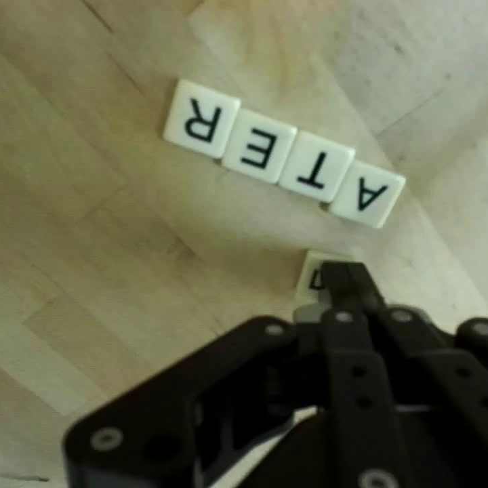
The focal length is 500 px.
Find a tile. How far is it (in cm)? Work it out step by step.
Location: (203, 109)
Opposite edges: (170, 108), (231, 130)
Size in the image = sqrt((231 - 170)^2 + (130 - 108)^2) = 65 px
True size ≈ 1.9 cm
Depth = focal length * true size / size in the image = 500 * 1.9 / 65 = 14.6 cm
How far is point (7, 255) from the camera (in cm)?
17.2
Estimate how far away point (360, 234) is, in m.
0.169
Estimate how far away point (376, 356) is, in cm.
10.2
